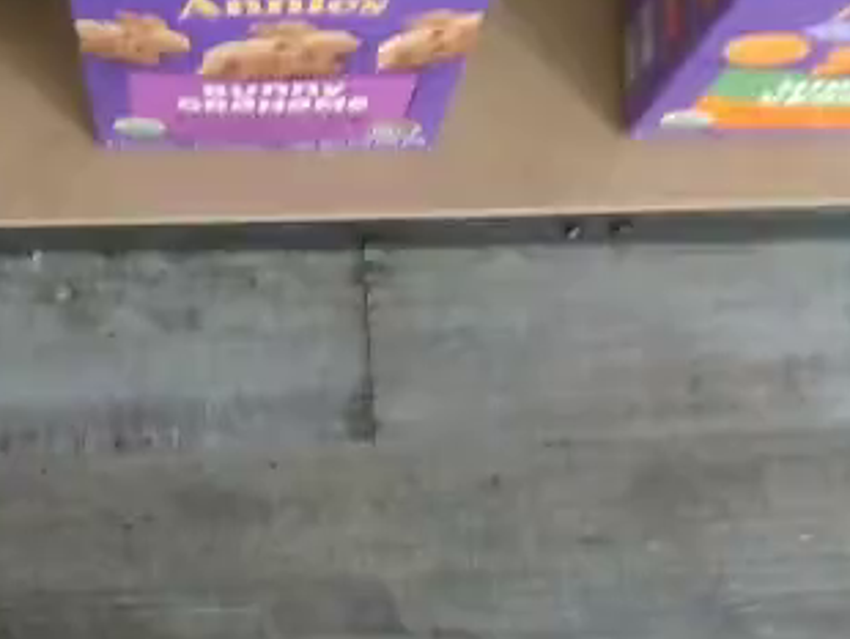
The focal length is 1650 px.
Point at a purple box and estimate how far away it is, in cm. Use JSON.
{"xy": [256, 12], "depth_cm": 54.7}
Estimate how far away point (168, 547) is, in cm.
73.6
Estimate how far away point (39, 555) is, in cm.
73.4
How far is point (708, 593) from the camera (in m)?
0.743
